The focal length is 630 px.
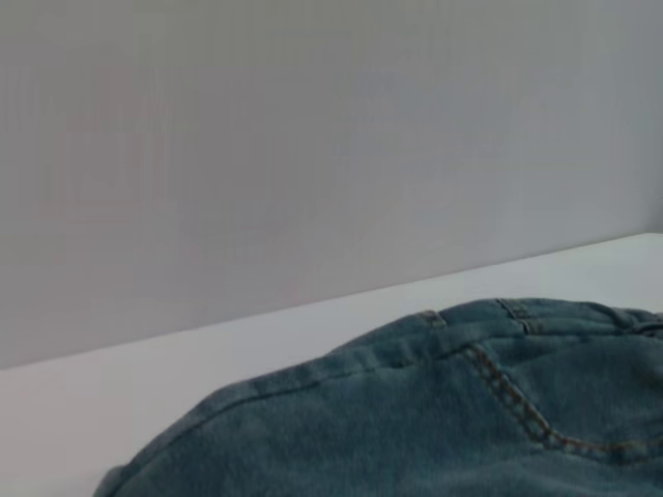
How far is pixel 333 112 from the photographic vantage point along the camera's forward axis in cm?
41.2

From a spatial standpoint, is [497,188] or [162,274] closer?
[162,274]

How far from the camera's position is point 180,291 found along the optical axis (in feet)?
1.280

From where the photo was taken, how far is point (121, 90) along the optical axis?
1.098ft

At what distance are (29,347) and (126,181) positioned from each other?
104 millimetres

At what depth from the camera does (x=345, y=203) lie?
44.4 cm

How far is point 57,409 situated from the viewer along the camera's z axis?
31.9cm

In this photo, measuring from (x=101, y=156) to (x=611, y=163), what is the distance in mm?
480

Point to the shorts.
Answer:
[414,415]

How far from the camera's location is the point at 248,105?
37.7 cm

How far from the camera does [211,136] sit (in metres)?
0.371

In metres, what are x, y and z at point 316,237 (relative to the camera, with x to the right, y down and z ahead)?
(-0.005, -0.010, 0.439)

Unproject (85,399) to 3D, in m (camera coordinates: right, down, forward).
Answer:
(-0.123, 0.076, 0.329)

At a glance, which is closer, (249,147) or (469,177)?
(249,147)

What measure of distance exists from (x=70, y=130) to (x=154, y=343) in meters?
0.138

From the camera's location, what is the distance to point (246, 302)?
421 millimetres

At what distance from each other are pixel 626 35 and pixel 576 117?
0.083 m

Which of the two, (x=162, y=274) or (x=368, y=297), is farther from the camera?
(x=368, y=297)
